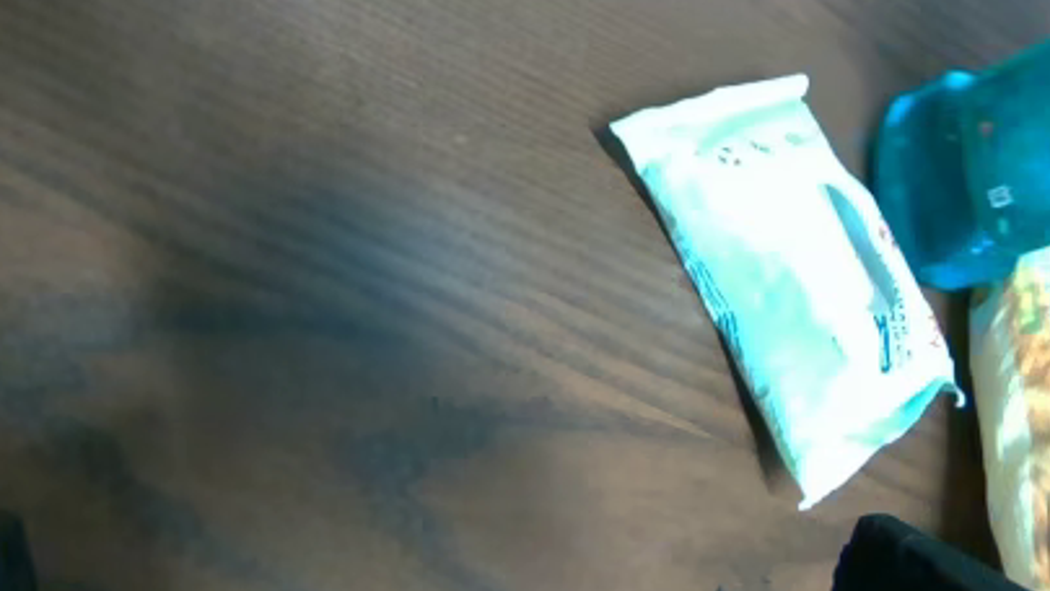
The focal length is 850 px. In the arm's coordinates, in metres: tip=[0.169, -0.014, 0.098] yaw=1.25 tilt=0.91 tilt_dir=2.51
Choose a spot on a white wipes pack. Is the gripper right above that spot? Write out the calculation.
White wipes pack: at (794, 263)
Where the gripper would land: (247, 586)
Error right in the image ≈ 0.140 m
Error up in the image ≈ 0.087 m
Image right, in the arm's axes = (cos(yaw), sin(yaw)) = (cos(1.25), sin(1.25)) = (0.315, 0.949)
Image up, in the arm's axes = (-sin(yaw), cos(yaw)) = (-0.949, 0.315)
Move = error right × image right + error up × image up = 0.140 × (0.315, 0.949) + 0.087 × (-0.949, 0.315) = (-0.038, 0.160) m
Goal = tip + move = (0.169, -0.014) + (-0.038, 0.160) = (0.131, 0.146) m
Length of the move = √((-0.038)² + 0.160²) = 0.164 m
Lined up (within 0.02 m)? 0.164 ≥ 0.02, so no
